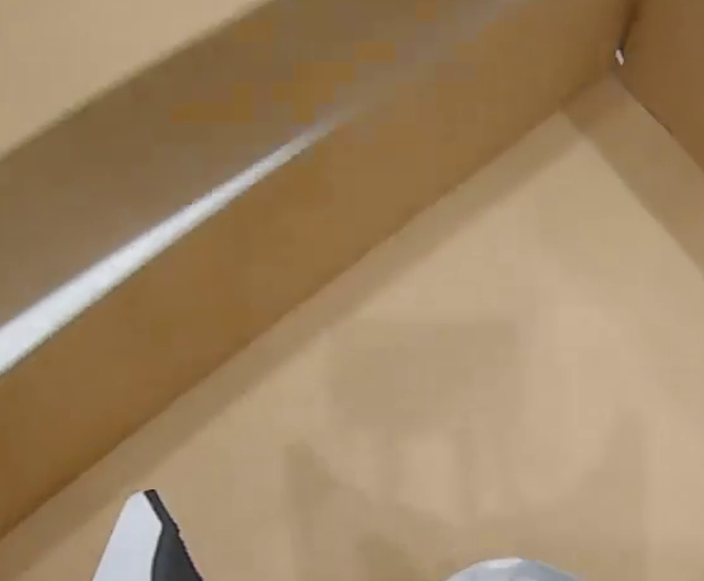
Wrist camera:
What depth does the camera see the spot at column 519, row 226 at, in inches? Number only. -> 9.0
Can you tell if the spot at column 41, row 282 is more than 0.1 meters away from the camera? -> Yes
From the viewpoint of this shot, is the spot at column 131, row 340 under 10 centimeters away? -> No
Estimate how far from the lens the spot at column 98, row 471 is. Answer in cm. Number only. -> 22.2
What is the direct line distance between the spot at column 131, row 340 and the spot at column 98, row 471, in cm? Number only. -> 6.0
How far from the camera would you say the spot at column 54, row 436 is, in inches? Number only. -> 7.9
